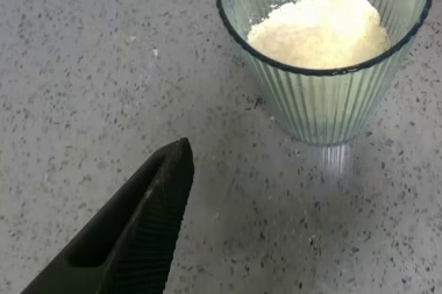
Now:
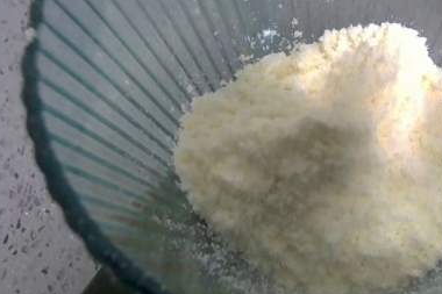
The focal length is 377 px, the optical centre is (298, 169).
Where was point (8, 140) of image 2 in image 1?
[107, 61]
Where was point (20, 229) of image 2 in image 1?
[124, 115]
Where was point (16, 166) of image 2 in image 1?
[115, 78]
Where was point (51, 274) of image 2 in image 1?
[148, 140]
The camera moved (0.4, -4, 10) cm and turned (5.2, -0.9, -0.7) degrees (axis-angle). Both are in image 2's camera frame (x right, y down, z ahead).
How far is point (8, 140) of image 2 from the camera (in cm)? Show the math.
In image 1: (107, 61)
Lens distortion: small
Corrected for the turn = (107, 61) rotated by (-5.2, 0.9, 0.7) degrees = (119, 96)
Parallax in x = 119 - 8 = 111 px
Pixels from centre = 119 - 298 = -179 px
Depth = (focal length * move right - pixels from centre * move ahead) / parallax = (377 * 0.4 - (-179) * 10) / 111 = (150.8 - (-1790)) / 111 = 1940.8 / 111 = 17.5 cm
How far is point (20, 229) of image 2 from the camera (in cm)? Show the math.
In image 1: (124, 115)
Lens distortion: small
Corrected for the turn = (124, 115) rotated by (-5.2, 0.9, 0.7) degrees = (133, 148)
Parallax in x = 133 - 20 = 113 px
Pixels from centre = 133 - 298 = -165 px
Depth = (focal length * move right - pixels from centre * move ahead) / parallax = (377 * 0.4 - (-165) * 10) / 113 = (150.8 - (-1650)) / 113 = 1800.8 / 113 = 15.9 cm
